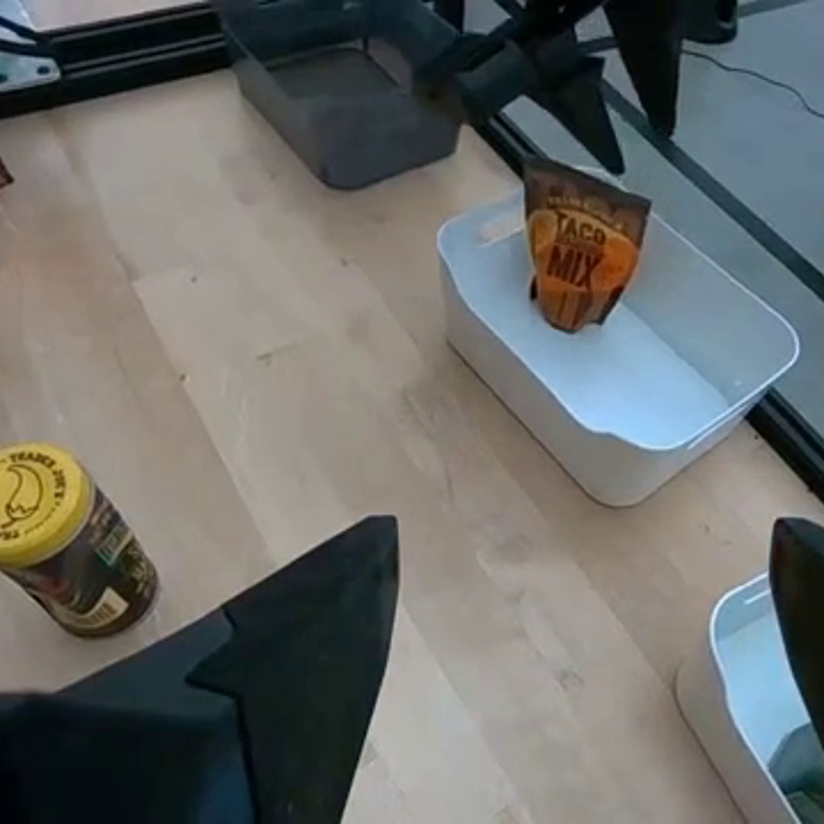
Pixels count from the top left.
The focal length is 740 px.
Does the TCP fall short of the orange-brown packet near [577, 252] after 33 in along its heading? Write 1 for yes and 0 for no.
0
